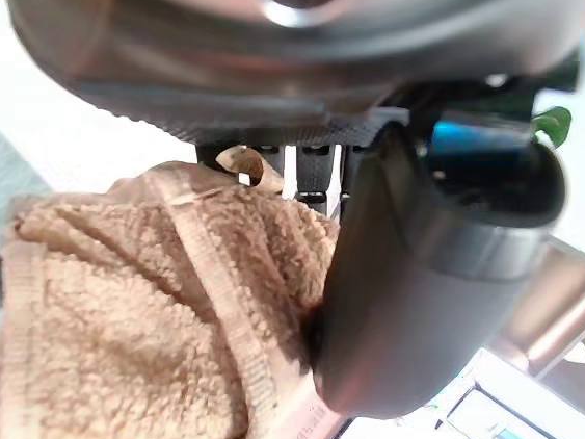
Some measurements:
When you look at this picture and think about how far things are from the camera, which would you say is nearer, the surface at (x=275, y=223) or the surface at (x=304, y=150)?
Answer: The surface at (x=275, y=223) is the nearer one.
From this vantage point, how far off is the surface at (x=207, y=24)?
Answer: Maybe 4.7 centimetres.
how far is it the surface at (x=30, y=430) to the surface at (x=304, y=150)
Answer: Roughly 10.6 centimetres in a straight line.
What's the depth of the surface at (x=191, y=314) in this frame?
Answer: Depth: 7.5 centimetres.
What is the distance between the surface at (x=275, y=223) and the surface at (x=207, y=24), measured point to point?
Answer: I get 5.6 centimetres.
